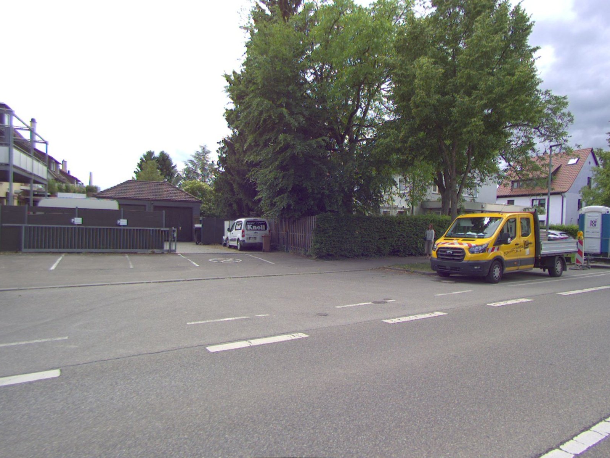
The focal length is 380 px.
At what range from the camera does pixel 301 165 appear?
18.2m

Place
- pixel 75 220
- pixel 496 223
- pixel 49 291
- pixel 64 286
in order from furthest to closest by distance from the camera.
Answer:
1. pixel 75 220
2. pixel 496 223
3. pixel 64 286
4. pixel 49 291

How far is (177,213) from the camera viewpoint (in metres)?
30.9

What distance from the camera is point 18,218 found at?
15.2m

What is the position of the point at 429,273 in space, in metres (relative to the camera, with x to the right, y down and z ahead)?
(4.25, 1.48, 13.02)

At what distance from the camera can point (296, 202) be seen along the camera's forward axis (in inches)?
719

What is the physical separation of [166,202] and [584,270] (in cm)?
2739

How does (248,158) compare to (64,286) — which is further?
(248,158)

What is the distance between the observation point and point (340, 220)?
17.3m

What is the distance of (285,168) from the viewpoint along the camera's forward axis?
19.1 metres

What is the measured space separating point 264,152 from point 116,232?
811 centimetres

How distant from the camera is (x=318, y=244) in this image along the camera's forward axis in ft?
56.1

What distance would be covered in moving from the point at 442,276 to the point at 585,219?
10639 millimetres

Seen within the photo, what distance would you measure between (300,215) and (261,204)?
19.7 feet

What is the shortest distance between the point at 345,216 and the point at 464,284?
299 inches

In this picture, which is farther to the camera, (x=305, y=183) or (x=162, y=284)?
(x=305, y=183)

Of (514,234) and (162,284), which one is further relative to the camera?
(514,234)

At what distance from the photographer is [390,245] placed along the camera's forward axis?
64.9ft

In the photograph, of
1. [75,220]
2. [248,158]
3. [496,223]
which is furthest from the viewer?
[248,158]

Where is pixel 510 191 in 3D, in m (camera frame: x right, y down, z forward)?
(30.14, -5.30, 56.11)

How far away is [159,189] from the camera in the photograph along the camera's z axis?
31.6 m

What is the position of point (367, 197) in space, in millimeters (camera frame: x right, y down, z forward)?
(2931, -1413, 17673)

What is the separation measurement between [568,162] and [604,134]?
26756 mm
